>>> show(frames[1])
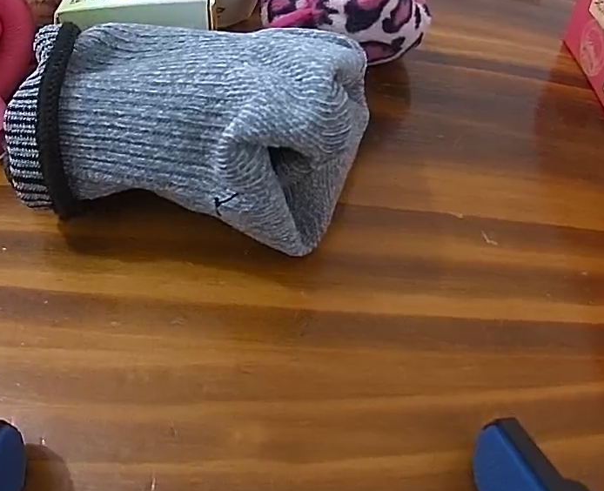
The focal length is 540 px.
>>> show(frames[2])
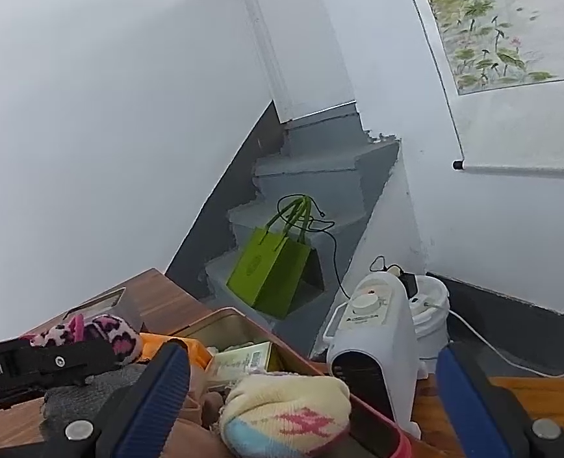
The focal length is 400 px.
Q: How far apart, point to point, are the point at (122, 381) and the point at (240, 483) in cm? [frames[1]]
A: around 3.8cm
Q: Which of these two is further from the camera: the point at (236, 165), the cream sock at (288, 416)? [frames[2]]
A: the point at (236, 165)
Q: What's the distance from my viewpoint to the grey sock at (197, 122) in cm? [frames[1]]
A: around 11.7cm
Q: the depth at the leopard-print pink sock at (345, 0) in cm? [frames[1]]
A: around 17.2cm
